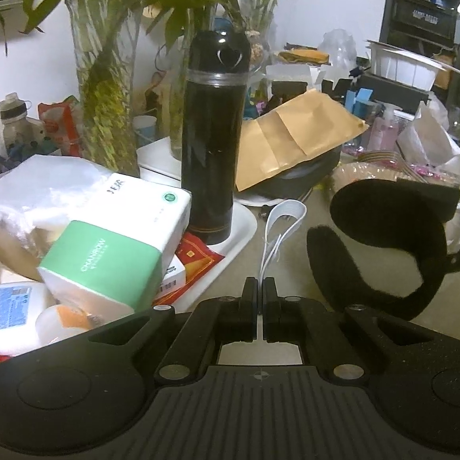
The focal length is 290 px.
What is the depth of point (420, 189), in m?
0.437
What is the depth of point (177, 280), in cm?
27.6
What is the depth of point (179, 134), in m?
0.525
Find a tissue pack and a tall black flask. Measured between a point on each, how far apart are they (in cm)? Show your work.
Tissue pack: at (117, 246), depth ≈ 21.3 cm
Tall black flask: at (214, 135), depth ≈ 29.6 cm
Offset in the image plane ≈ 12.6 cm
Depth offset = 29.6 - 21.3 = 8.3 cm
Total distance = sqrt(offset in the image plane^2 + depth offset^2) = sqrt(12.6^2 + 8.3^2) = 15.1 cm
